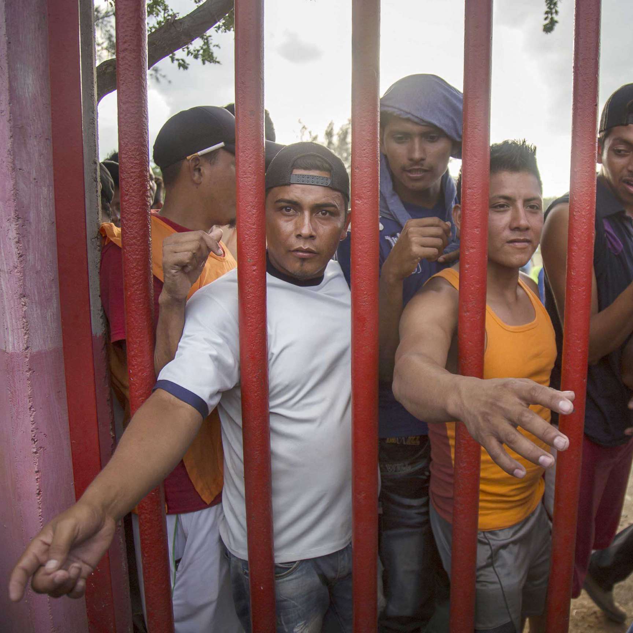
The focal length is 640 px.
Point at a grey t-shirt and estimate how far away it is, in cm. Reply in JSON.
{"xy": [291, 406], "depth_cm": 106.4}
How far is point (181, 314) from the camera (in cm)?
100.2
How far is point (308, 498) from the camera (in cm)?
107.7
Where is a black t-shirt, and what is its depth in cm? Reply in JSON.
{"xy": [611, 285], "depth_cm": 136.8}
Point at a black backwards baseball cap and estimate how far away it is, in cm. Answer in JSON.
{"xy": [199, 136], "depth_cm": 141.7}
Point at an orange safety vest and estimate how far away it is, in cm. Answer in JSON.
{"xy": [120, 378], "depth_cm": 114.2}
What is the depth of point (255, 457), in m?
0.930
